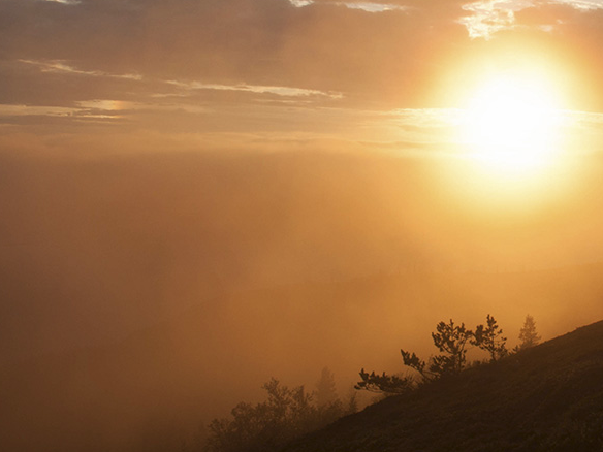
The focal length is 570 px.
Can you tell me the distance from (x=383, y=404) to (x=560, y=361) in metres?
11.9

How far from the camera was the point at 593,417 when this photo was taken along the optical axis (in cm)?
2265

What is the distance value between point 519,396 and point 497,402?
129 centimetres

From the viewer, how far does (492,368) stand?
3694 centimetres

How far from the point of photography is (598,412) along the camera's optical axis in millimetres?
22969

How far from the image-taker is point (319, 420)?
2748 inches

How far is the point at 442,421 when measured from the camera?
30.2 meters

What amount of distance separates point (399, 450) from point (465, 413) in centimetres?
477

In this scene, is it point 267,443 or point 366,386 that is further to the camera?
point 267,443

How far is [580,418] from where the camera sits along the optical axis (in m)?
23.2

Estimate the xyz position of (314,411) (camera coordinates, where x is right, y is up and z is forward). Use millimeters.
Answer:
(2086, -24845, 77212)

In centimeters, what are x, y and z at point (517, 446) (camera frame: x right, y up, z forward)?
(928, -944, 2335)

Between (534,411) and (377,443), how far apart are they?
8.38m

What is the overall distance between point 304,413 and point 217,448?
1306 centimetres

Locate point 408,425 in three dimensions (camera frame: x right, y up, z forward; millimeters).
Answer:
(6071, -11184, 31442)

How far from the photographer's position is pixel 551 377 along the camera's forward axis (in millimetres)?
30152

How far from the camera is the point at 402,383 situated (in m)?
41.7

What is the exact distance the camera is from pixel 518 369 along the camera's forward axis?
34.8 m

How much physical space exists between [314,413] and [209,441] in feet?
53.7
